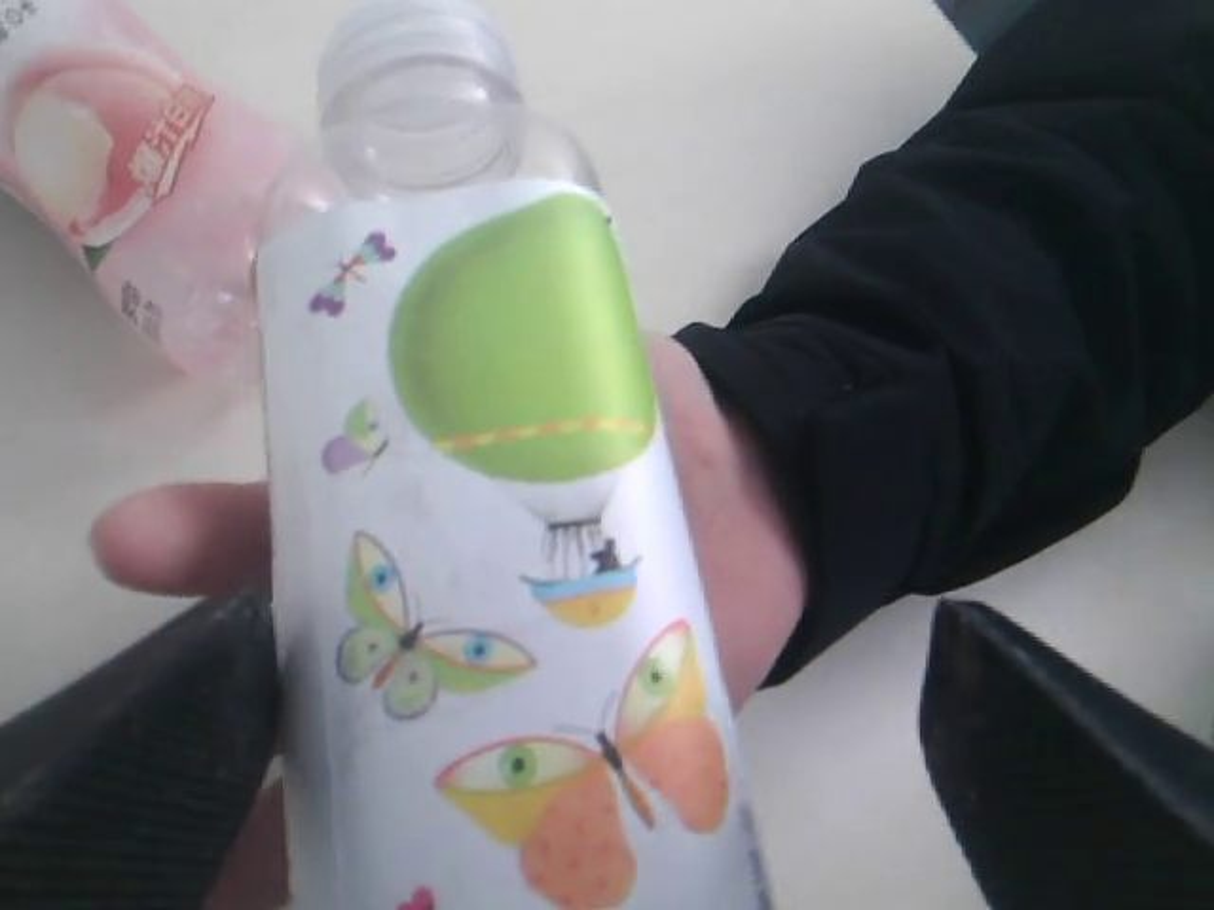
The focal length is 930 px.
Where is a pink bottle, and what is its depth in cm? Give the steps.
Position in the image: (148, 169)
Edge pixels: (74, 251), (206, 84)
Size in the image = sqrt((206 - 74)^2 + (251 - 84)^2) = 213 px
True size ≈ 5.3 cm
Depth = focal length * true size / size in the image = 930 * 5.3 / 213 = 23.1 cm
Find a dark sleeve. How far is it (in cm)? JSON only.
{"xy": [955, 368], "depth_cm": 23.8}
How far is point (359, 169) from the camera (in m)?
0.123
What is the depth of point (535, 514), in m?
0.105
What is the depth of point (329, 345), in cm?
11.2
